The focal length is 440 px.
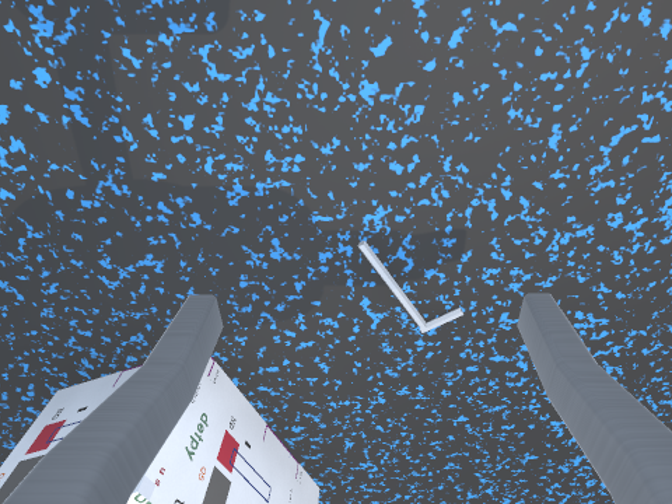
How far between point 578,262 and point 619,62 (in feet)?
0.248

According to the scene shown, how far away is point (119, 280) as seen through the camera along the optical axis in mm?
191

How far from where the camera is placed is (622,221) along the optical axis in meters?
0.159

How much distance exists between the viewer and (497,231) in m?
0.165

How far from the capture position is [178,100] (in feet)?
0.486

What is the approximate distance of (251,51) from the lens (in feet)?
0.452

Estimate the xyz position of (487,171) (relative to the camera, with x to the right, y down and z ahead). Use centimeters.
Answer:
(5.4, -2.9, 15.2)

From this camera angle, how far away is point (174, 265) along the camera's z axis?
0.605ft

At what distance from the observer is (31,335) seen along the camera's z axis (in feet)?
0.693

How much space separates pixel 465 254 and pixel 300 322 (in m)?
0.078

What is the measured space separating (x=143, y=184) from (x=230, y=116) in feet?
0.141

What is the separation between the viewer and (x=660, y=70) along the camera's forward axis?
0.130 m

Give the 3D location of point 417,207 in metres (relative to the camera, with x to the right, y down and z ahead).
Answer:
(0.031, -0.016, 0.162)

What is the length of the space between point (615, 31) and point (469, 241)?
82 millimetres
